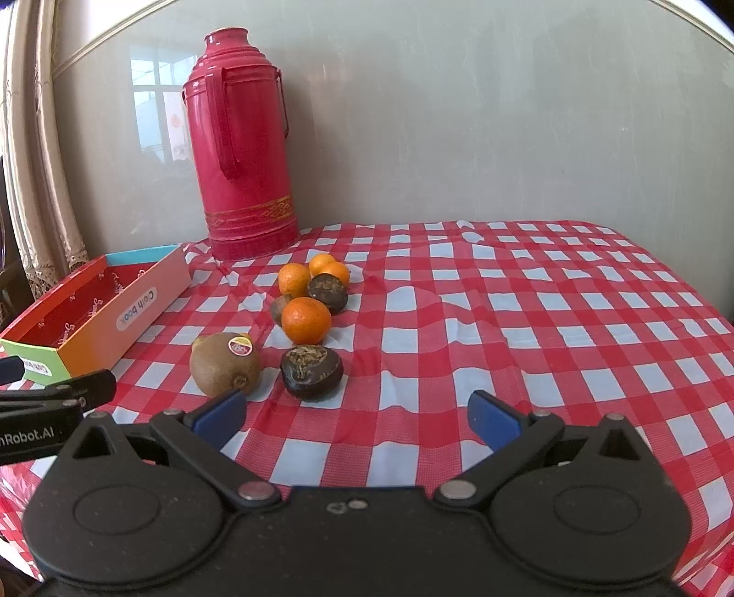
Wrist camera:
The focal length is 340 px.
Q: Who's farther from the camera here, pixel (608, 154) or pixel (635, 408)?
A: Pixel (608, 154)
Q: Estimate depth: pixel (425, 357). In centimeters, please.
A: ~25.9 centimetres
Q: Pixel (314, 470) and pixel (390, 19): which one is nearer to the camera?
A: Pixel (314, 470)
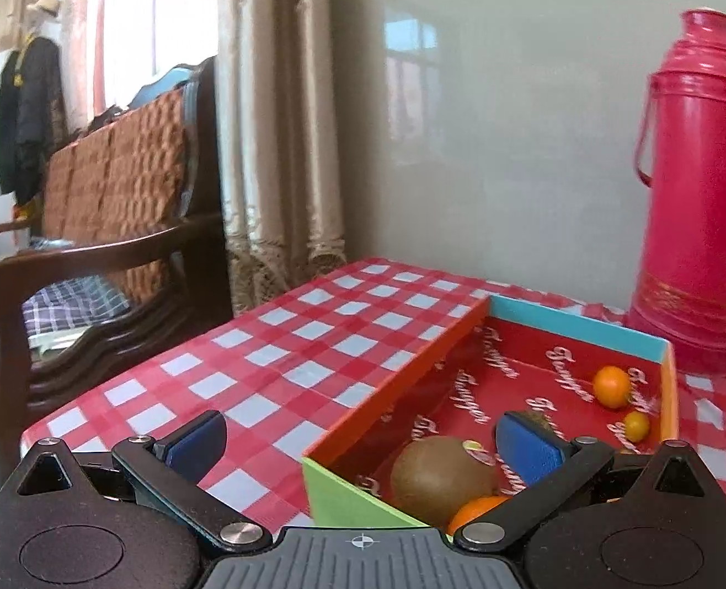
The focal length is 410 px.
Q: Who's farther from the camera here, pixel (522, 62) or pixel (679, 324)?
A: Pixel (522, 62)
Q: Estimate depth: pixel (559, 260). In centimeters, please.
A: ~50.2 centimetres
Q: Pixel (558, 207) and pixel (263, 406): which one is nearer to the camera?
A: Pixel (263, 406)
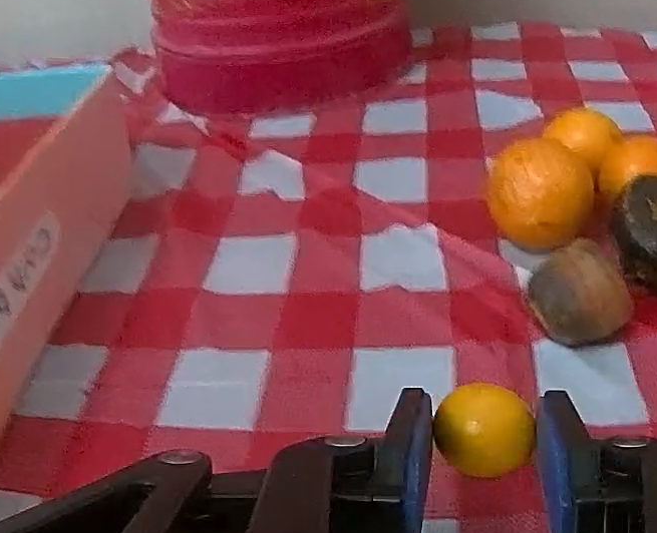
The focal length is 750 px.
Q: Who's farther from the camera here, pixel (260, 150) or pixel (600, 261)?
A: Pixel (260, 150)
Q: Estimate depth: pixel (162, 375). In centimeters, please.
A: ~22.5 centimetres
Q: Pixel (319, 525) and pixel (630, 22): which one is nearer to the camera?
A: Pixel (319, 525)
